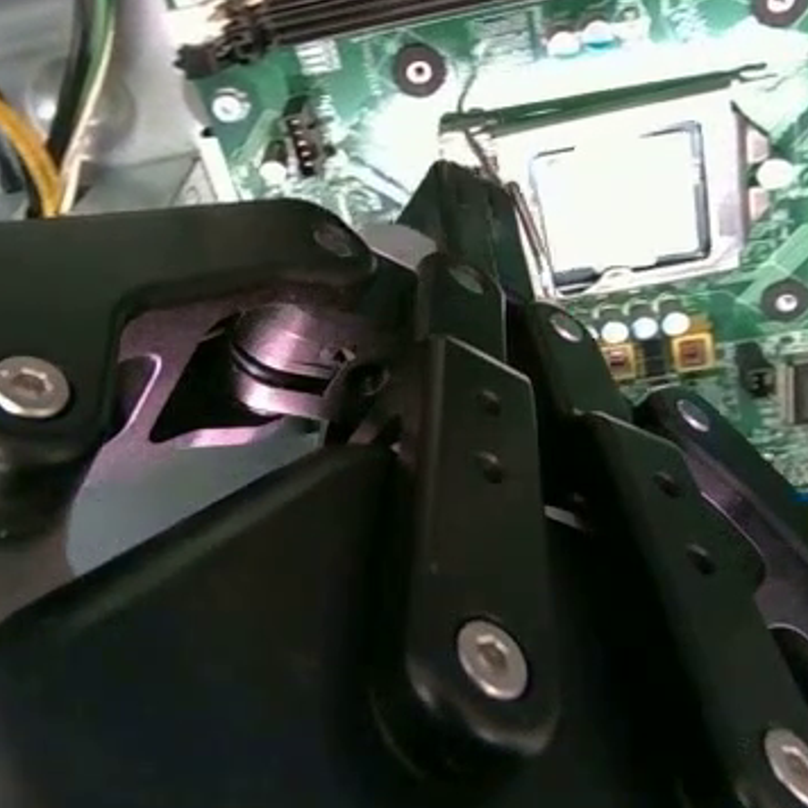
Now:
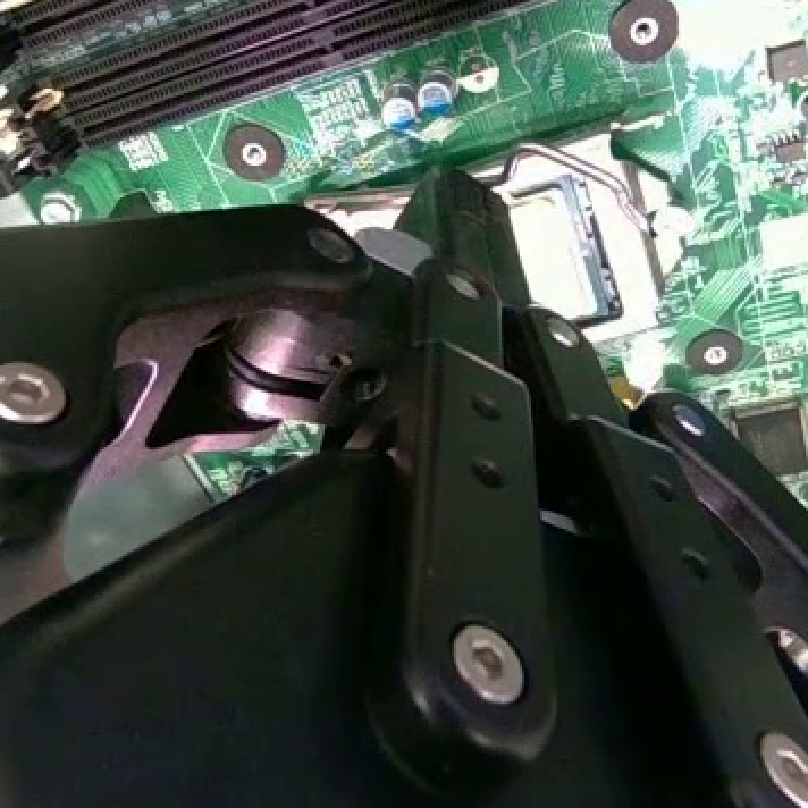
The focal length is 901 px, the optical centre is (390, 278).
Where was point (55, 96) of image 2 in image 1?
out of view
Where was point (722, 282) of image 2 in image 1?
[804, 235]
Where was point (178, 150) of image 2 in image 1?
[351, 61]
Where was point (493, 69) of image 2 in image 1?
[645, 19]
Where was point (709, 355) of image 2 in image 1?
[780, 301]
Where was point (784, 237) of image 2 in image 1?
out of view
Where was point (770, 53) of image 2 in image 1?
out of view
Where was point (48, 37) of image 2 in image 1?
out of view
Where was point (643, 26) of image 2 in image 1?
out of view
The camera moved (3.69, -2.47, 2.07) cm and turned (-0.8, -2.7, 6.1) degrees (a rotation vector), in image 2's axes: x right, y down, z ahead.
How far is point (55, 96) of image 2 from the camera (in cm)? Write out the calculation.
Same point in image 1: out of view, so can't triangulate
Depth: about 16.4 cm
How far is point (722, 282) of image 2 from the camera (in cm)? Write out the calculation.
Same point in image 1: (804, 235)
Lens distortion: small
Without the rotation = (804, 235) rotated by (0.8, 2.7, -6.1) degrees = (849, 174)
Parallax in x = 849 - 722 = 127 px
Pixels from centre = 849 - 390 = 459 px
Depth = (focal length * move right - pixels from centre * move ahead) / parallax = (901 * 3.69 - 459 * 2.07) / 127 = (3324.69 - 950.13) / 127 = 2374.56 / 127 = 18.7 cm
